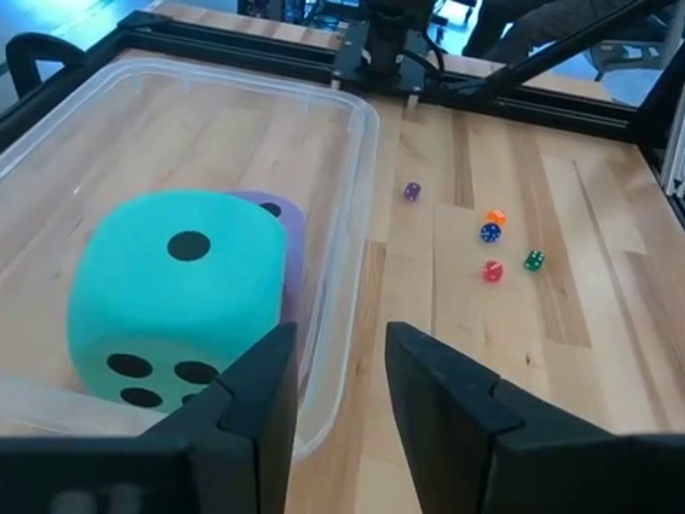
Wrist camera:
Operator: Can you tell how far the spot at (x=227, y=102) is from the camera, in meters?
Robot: 0.578 meters.
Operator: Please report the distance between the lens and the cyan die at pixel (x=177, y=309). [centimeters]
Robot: 16.2 centimeters.
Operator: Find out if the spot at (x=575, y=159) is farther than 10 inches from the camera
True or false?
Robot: True.
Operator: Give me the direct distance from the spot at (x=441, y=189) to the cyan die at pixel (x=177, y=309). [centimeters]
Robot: 40.2 centimeters.
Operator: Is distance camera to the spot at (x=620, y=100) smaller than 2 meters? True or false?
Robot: True.
